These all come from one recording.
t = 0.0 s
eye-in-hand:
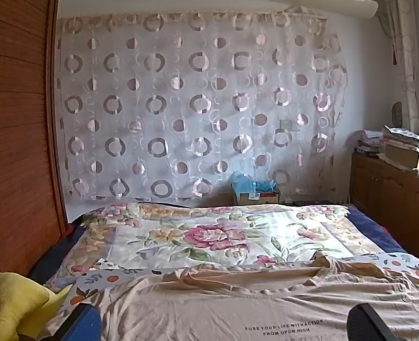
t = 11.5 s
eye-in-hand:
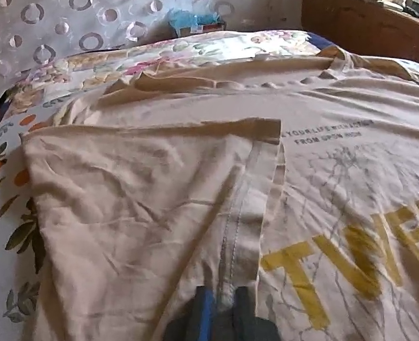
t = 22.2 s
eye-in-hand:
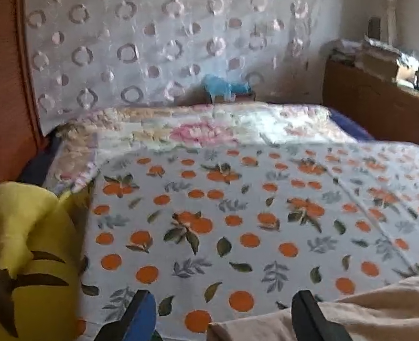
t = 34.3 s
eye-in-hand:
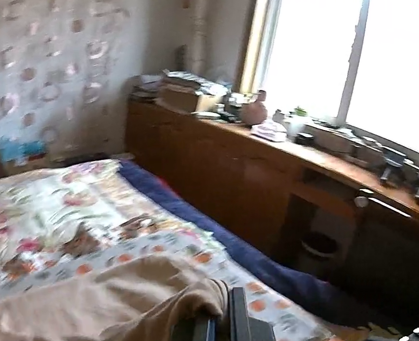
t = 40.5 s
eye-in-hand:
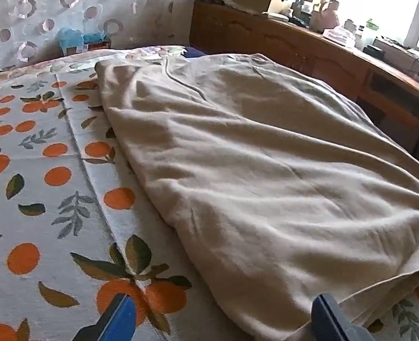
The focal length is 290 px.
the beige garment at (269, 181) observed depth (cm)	18.5
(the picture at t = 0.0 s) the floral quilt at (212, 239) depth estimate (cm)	118.8
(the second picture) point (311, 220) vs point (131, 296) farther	point (311, 220)
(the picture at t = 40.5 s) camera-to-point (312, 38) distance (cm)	135.4
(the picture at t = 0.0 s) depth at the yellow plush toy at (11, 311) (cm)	39.4
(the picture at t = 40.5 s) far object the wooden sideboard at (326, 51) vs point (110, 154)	wooden sideboard at (326, 51)
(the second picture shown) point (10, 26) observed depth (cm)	138.7
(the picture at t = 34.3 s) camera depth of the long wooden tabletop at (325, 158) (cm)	139.9
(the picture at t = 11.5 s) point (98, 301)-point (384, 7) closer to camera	point (98, 301)
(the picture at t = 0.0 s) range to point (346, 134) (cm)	217.8
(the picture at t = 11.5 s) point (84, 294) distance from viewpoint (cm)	11.7
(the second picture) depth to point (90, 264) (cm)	13.2
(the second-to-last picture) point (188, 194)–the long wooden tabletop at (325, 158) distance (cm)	87.4
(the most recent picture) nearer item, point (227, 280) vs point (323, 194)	point (227, 280)
